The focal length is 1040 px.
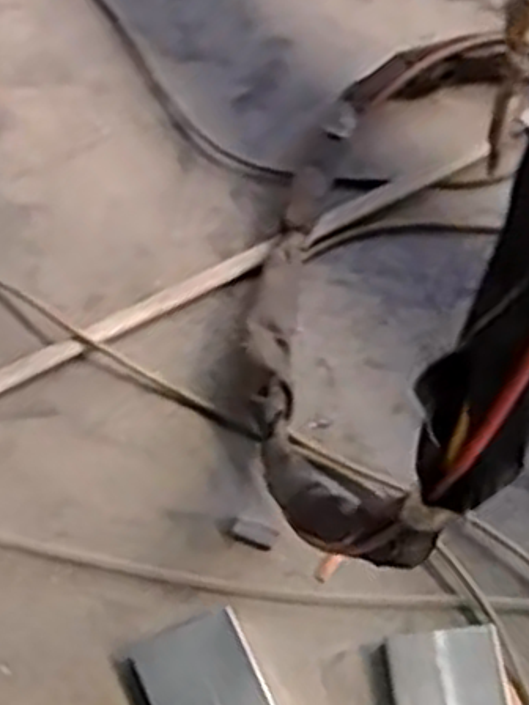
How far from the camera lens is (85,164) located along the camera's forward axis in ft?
3.953

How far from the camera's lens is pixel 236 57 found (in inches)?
49.58

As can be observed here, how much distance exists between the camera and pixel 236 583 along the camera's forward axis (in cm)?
96.0

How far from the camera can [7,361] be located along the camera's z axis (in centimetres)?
110.6

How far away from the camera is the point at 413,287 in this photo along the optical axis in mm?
1129

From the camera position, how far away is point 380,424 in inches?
40.90

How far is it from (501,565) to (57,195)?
623mm

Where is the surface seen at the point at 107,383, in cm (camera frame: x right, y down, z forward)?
(-16.0, 3.2, 106.6)

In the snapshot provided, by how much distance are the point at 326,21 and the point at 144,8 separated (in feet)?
0.727

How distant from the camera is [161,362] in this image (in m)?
1.100

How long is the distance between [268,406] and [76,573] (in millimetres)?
243

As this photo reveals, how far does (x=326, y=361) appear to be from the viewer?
107.4 centimetres

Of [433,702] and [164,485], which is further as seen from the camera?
[164,485]

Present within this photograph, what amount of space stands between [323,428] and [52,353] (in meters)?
0.292

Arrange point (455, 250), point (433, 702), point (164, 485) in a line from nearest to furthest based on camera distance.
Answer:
point (433, 702), point (164, 485), point (455, 250)

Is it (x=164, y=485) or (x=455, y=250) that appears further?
(x=455, y=250)

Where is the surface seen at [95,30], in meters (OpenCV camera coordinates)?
(-0.202, -0.376, 1.296)

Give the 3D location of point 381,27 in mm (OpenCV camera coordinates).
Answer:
(134, -368, 1273)

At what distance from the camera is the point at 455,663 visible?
2.965 feet

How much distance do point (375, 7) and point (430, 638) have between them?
761 mm

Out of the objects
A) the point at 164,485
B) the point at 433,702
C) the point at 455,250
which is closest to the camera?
the point at 433,702

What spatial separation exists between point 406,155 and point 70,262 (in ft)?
1.281
